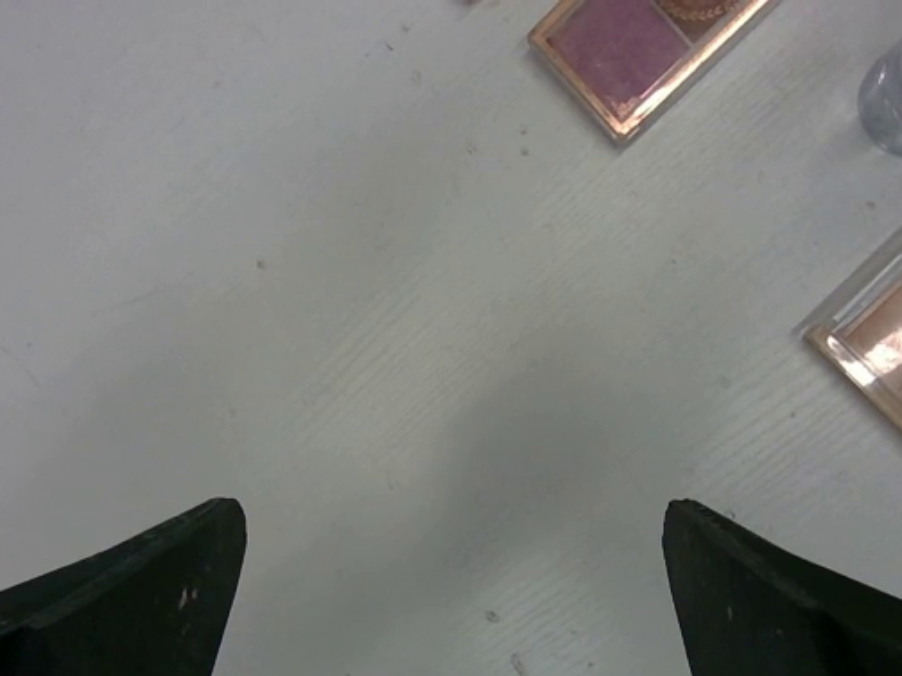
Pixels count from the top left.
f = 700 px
Operator: If a spotlight crossed the photo starting at the right edge, would it light the pink palette after or before lighting the centre?
Robot: before
Operator: Swiping the pink palette toward the gripper: right or left, from the camera's view?
Robot: left
